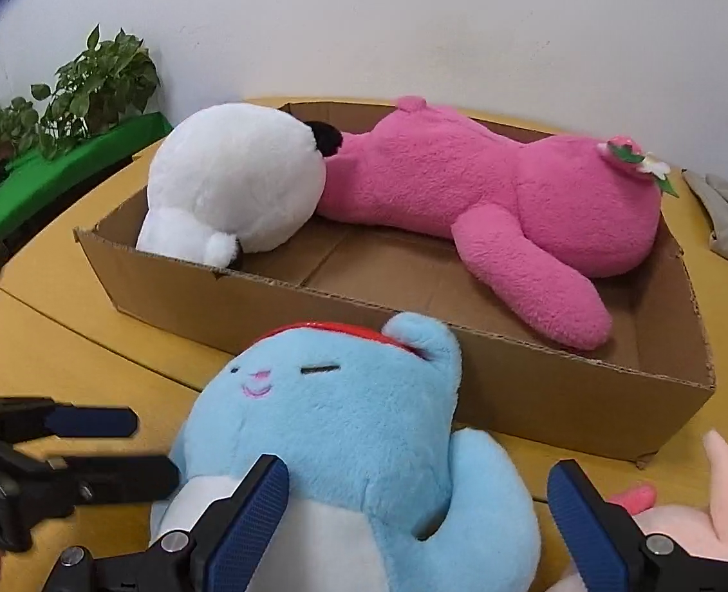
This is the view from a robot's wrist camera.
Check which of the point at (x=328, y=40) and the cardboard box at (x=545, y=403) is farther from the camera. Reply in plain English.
The farther one is the point at (x=328, y=40).
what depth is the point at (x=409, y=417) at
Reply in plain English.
About 0.131 metres from the camera.
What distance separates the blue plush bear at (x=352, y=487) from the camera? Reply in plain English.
I'd estimate 0.112 metres.
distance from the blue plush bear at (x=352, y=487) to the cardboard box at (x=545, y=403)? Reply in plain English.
I'd say 0.118 metres.
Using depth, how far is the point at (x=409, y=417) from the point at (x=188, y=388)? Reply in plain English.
About 0.184 metres apart.
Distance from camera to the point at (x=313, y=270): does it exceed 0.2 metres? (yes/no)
Yes
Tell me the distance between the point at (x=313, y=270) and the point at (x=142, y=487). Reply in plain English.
Just about 0.232 metres.
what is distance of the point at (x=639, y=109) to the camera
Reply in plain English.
I'd say 0.613 metres.
